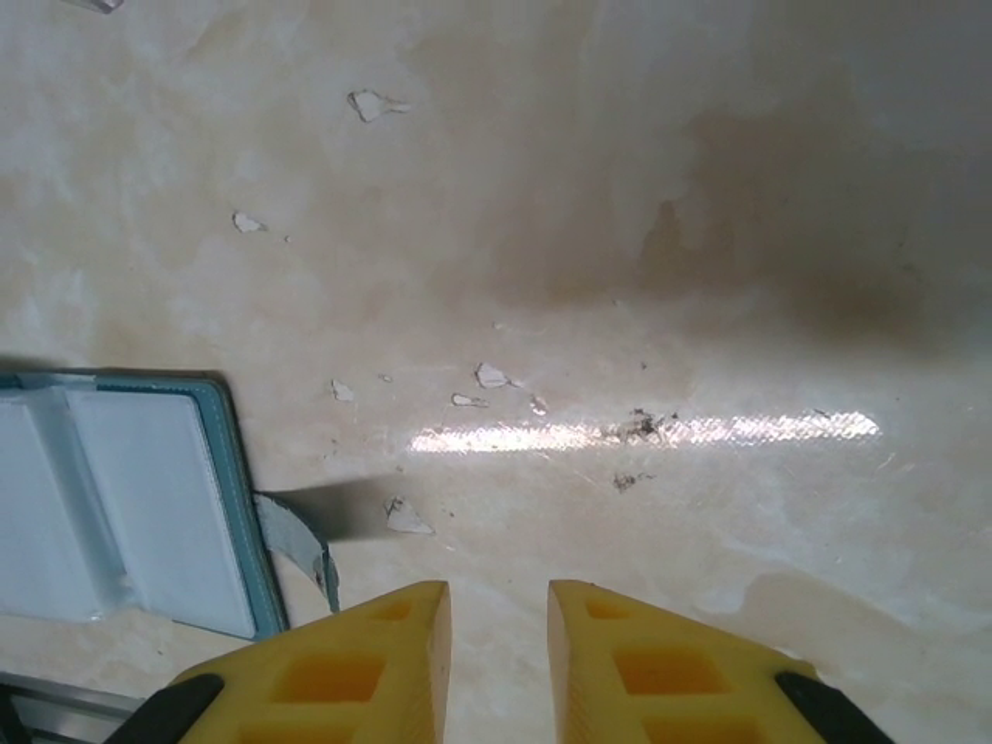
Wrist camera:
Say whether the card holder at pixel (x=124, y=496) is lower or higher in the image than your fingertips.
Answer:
higher
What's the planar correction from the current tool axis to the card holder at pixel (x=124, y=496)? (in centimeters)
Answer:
left by 13.5 centimeters, down by 6.1 centimeters
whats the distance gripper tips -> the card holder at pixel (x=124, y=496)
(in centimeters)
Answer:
roughly 18.4 centimeters
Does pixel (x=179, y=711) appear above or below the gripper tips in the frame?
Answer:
below
